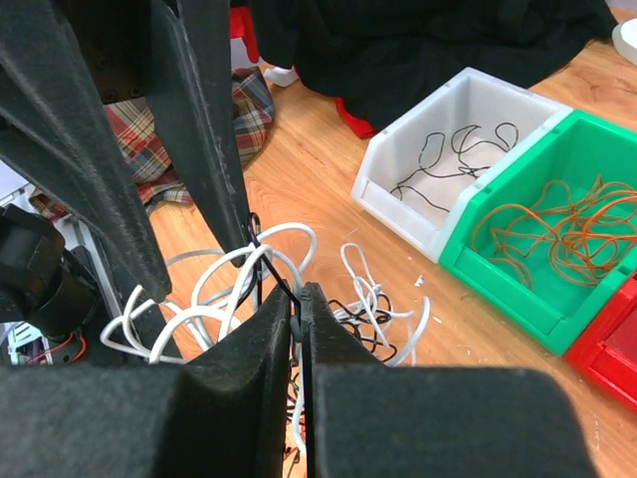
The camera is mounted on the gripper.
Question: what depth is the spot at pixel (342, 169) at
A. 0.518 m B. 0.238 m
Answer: A. 0.518 m

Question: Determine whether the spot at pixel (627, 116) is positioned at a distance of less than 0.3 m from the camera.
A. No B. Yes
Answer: A. No

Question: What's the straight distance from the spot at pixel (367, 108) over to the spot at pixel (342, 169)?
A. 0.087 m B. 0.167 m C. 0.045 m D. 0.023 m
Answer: A. 0.087 m

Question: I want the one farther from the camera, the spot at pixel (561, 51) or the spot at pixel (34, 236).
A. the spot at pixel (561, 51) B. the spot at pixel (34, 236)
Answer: A. the spot at pixel (561, 51)

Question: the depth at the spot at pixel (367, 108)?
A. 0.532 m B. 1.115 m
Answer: A. 0.532 m

